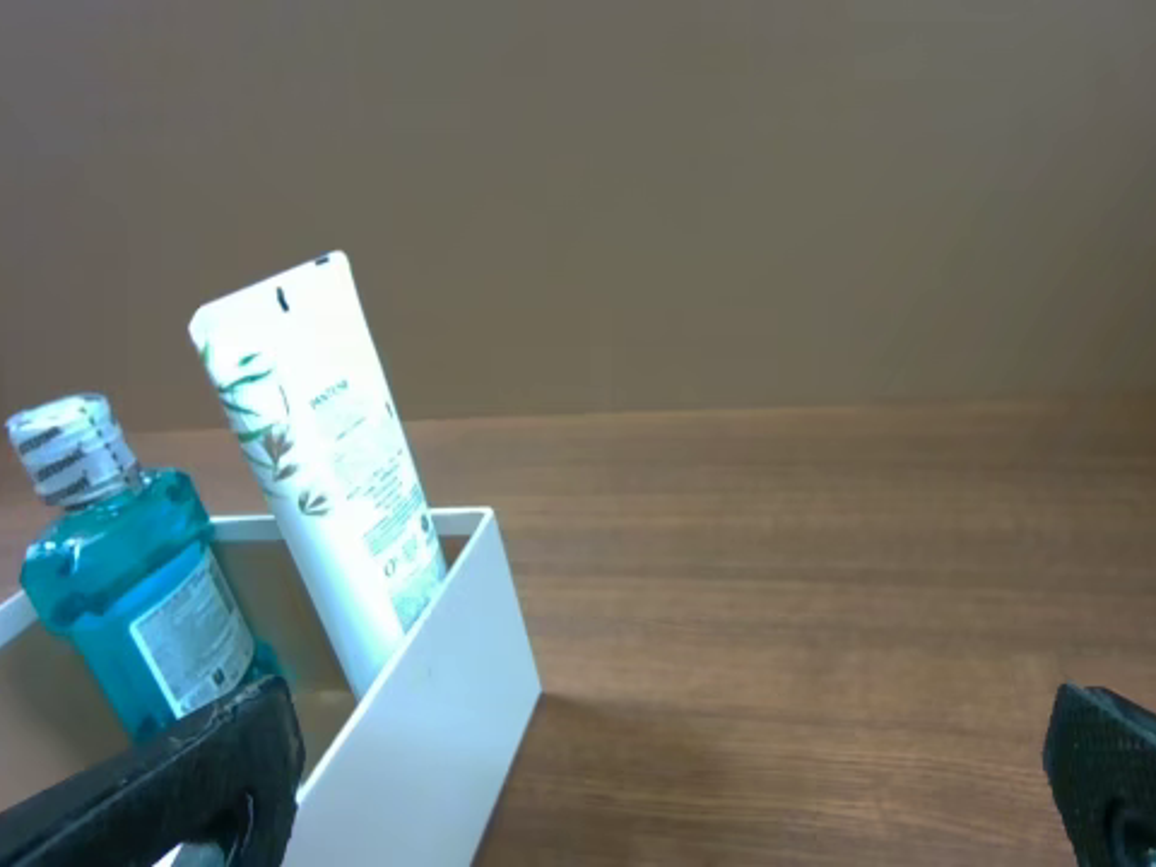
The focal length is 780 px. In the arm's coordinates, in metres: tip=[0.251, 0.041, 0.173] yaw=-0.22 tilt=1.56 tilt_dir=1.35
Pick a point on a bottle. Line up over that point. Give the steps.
Bottle: at (126, 588)
Where the gripper would land: below the image
Error right in the image: about -0.222 m
Error up in the image: about 0.163 m
Image right, in the arm's axes = (cos(yaw), sin(yaw)) = (cos(-0.22), sin(-0.22)) = (0.976, -0.218)
Image up, in the arm's axes = (-sin(yaw), cos(yaw)) = (0.218, 0.976)
Move = error right * image right + error up * image up = -0.222 * (0.976, -0.218) + 0.163 * (0.218, 0.976) = (-0.181, 0.207) m
New position = tip + move = (0.251, 0.041) + (-0.181, 0.207) = (0.070, 0.248) m
Length of the move = sqrt((-0.181)^2 + 0.207^2) = 0.275 m
Lined up already (within 0.02 m)? 0.275 >= 0.02, so no
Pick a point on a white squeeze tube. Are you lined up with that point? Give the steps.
White squeeze tube: at (280, 335)
Where the gripper would land: below the image
Error right in the image: about -0.133 m
Error up in the image: about 0.166 m
Image right, in the arm's axes = (cos(yaw), sin(yaw)) = (cos(-0.22), sin(-0.22)) = (0.976, -0.218)
Image up, in the arm's axes = (-sin(yaw), cos(yaw)) = (0.218, 0.976)
Move = error right * image right + error up * image up = -0.133 * (0.976, -0.218) + 0.166 * (0.218, 0.976) = (-0.094, 0.191) m
New position = tip + move = (0.251, 0.041) + (-0.094, 0.191) = (0.157, 0.232) m
Length of the move = sqrt((-0.094)^2 + 0.191^2) = 0.213 m
Lined up (within 0.02 m)? 0.213 >= 0.02, so no
